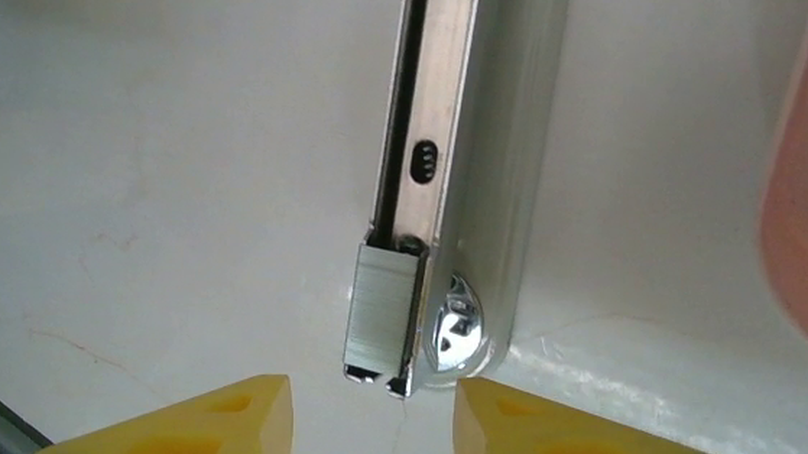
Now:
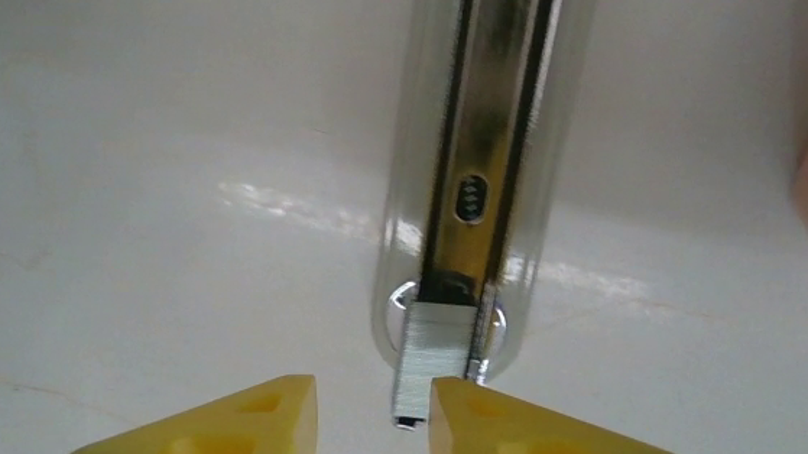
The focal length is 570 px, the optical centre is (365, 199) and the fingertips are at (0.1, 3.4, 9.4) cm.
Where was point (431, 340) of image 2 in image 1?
[378, 287]
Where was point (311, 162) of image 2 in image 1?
[334, 162]
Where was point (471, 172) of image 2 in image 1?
[425, 139]
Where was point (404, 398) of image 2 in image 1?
[352, 346]
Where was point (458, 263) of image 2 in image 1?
[412, 225]
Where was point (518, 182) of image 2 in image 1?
[483, 159]
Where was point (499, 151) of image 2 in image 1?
[447, 119]
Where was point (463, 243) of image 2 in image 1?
[416, 205]
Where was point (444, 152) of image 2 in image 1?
[402, 121]
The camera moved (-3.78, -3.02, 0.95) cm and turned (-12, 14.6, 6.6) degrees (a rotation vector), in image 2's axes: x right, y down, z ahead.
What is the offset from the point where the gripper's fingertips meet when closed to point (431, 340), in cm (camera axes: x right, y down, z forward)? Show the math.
In image 1: (378, 287)
Lens distortion: small
Corrected for the turn = (378, 287) rotated by (12, -14.6, -6.6) degrees = (234, 174)
Shift in x = 234 − 431 = -197 px
Pixels from centre = 234 − 365 = -131 px
Depth = (focal length × move right − pixels from centre × move ahead) / shift = (570 × (-3.78) − (-131) × 0.95) / (-197) = (-2154.6 − (-124.45)) / (-197) = -2030.15 / (-197) = 10.3 cm
Right of the camera = (x − centre x) × depth / focal length = (431 − 365) × 10.3 / 570 = 1.2 cm
Down from the camera = (y − centre y) × depth / focal length = (340 − 199) × 10.3 / 570 = 2.5 cm
From the fingertips = (right, down, depth) − fingertips = (1.2, 2.5, 10.3) − (0.1, 3.4, 9.4) = (1.1, -0.9, 0.9) cm
Would the fingertips close on that exact spot? maybe
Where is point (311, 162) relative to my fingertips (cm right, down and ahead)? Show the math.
In image 1: (334, 162)
Lens distortion: small
Corrected for the turn = (334, 162) rotated by (12, -14.6, -6.6) degrees = (167, 46)
Shift in x = 167 − 311 = -144 px
Pixels from centre = 167 − 365 = -198 px
Depth = (focal length × move right − pixels from centre × move ahead) / shift = (570 × (-3.78) − (-198) × 0.95) / (-144) = (-2154.6 − (-188.1)) / (-144) = -1966.5 / (-144) = 13.7 cm
Right of the camera = (x − centre x) × depth / focal length = (311 − 365) × 13.7 / 570 = -1.3 cm
Down from the camera = (y − centre y) × depth / focal length = (162 − 199) × 13.7 / 570 = -0.9 cm
From the fingertips = (right, down, depth) − fingertips = (-1.3, -0.9, 13.7) − (0.1, 3.4, 9.4) = (-1.4, -4.3, 4.3) cm
Would the fingertips close on that exact spot? no
